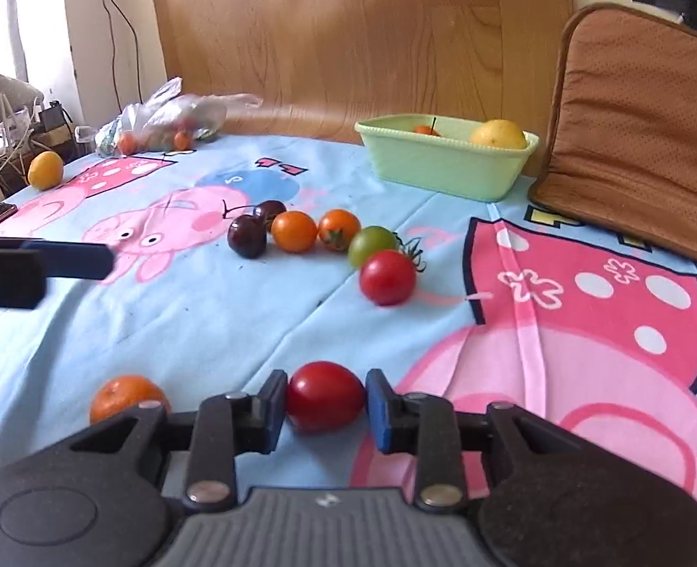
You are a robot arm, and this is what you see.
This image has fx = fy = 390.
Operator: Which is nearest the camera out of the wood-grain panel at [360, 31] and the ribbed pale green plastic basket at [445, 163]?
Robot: The ribbed pale green plastic basket.
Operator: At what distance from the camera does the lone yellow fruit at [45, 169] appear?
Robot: 18.1 inches.
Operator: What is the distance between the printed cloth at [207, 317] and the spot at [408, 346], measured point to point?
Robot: 4.5 inches.
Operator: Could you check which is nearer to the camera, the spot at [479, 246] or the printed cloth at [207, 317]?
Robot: The printed cloth at [207, 317].
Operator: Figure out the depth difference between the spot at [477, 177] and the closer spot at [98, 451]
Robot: 10.0 inches.
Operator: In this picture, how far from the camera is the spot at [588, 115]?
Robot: 14.2 inches.
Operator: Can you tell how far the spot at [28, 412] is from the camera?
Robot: 5.9 inches.
